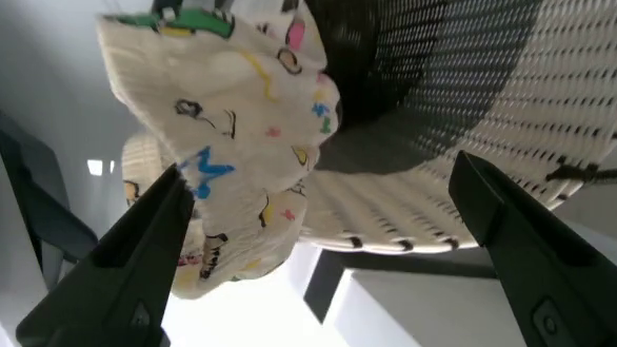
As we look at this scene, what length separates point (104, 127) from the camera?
0.521 meters

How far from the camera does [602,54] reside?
0.344 meters

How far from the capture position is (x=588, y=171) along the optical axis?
288mm

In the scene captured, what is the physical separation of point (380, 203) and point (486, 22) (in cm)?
34.8

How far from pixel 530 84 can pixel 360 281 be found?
48.8cm

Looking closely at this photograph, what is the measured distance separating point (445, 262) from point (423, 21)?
658 millimetres

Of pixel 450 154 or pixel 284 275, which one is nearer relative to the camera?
pixel 450 154

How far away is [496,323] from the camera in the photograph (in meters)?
0.725

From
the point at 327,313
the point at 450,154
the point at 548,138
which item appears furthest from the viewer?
the point at 327,313

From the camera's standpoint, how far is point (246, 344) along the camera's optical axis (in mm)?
789

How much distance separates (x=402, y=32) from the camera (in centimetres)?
59.2

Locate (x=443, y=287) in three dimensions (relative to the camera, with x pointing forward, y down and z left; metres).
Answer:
(0.815, 0.271, -0.322)

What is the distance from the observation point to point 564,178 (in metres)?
0.294

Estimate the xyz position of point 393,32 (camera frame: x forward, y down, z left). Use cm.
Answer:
(60.3, -25.2, -15.1)

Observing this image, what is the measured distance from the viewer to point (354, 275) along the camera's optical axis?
73.2 centimetres

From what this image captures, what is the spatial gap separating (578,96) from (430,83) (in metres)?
0.212

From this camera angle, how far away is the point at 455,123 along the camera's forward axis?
17.40 inches

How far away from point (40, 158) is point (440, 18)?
0.656m

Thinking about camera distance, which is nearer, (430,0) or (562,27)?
(562,27)

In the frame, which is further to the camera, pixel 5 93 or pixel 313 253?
pixel 313 253

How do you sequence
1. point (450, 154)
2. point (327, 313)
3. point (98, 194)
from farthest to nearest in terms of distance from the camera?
1. point (327, 313)
2. point (98, 194)
3. point (450, 154)

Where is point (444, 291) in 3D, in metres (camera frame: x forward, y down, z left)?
(0.799, 0.276, -0.319)

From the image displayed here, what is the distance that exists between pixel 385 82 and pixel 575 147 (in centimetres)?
34.0
